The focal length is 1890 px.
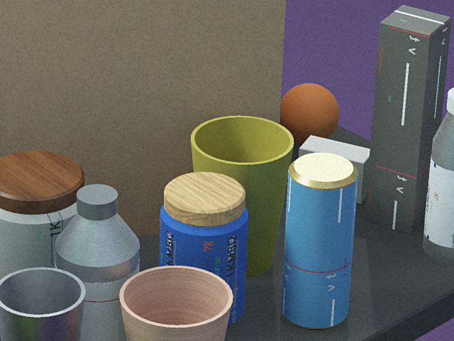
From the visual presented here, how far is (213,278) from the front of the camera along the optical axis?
1.390 m

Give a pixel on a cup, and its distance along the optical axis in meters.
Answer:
[252,177], 1.488 meters

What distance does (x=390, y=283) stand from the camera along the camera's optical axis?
5.074 feet

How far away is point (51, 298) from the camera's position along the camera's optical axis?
1377 mm

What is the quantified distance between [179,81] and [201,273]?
202mm

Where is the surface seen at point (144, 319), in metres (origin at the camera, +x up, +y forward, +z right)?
(-0.105, 1.339, -0.058)

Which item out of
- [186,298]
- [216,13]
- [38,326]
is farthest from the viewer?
[216,13]

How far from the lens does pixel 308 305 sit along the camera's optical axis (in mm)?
1468

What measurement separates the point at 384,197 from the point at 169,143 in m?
0.193

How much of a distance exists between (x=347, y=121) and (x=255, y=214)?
2.301 metres

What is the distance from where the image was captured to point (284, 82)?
394.4 centimetres

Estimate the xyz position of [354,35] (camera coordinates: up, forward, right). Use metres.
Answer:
(0.295, 4.154, 0.279)

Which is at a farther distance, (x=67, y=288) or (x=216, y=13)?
(x=216, y=13)

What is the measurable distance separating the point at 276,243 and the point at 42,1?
0.290 metres

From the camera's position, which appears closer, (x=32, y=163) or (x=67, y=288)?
(x=67, y=288)

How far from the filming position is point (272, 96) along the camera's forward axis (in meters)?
1.549

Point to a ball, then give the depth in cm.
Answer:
[309,112], 171.4 cm

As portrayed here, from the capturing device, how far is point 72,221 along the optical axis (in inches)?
54.64

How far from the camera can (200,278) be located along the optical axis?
1.398m
